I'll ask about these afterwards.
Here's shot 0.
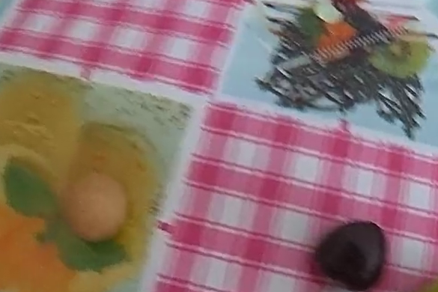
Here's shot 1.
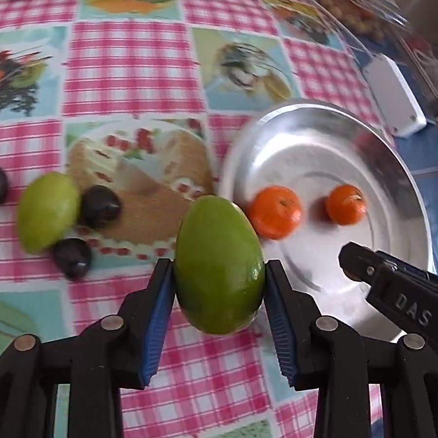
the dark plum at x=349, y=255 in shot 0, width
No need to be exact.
Close to 3 cm.
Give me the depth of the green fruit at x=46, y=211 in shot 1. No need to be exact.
Its depth is about 15 cm.
